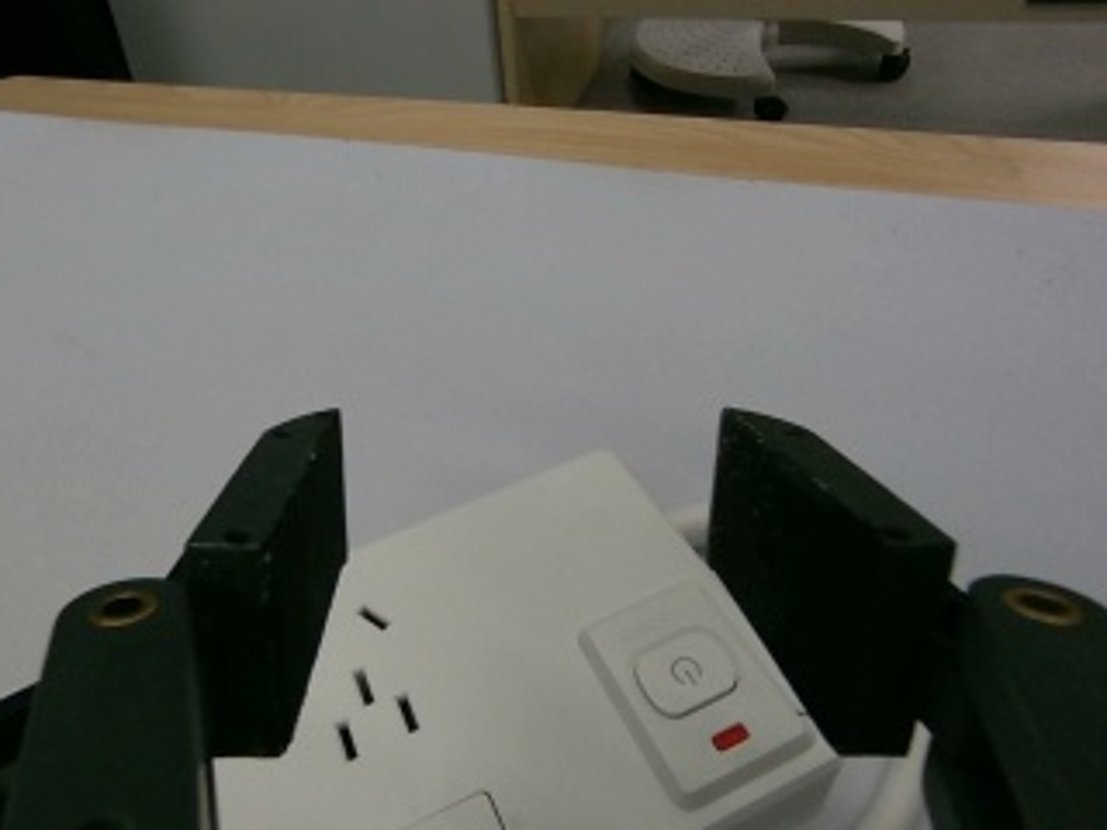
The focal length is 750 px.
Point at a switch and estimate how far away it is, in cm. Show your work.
Position in the image: (683, 672)
Endpoints: (645, 691), (728, 656)
Size in the image = √((728 - 645)² + (691 - 656)²) = 90 px
Real size ≈ 1.8 cm
Distance from the camera = focal length · real size / size in the image = 750 · 1.8 / 90 = 15.0 cm
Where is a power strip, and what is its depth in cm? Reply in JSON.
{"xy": [510, 689], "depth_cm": 14.7}
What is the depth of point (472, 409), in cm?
23.7
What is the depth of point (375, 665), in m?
0.15
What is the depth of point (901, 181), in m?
0.33
